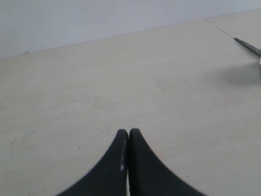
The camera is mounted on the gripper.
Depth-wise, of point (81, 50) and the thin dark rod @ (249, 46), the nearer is the thin dark rod @ (249, 46).
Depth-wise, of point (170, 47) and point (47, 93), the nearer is point (47, 93).
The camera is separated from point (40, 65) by 57 centimetres.
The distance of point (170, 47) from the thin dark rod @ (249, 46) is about 19 centimetres.
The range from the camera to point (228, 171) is 26 centimetres.
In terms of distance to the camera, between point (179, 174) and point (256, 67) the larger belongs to point (256, 67).
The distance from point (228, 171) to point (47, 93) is 38 centimetres.
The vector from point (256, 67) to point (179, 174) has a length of 30 centimetres.
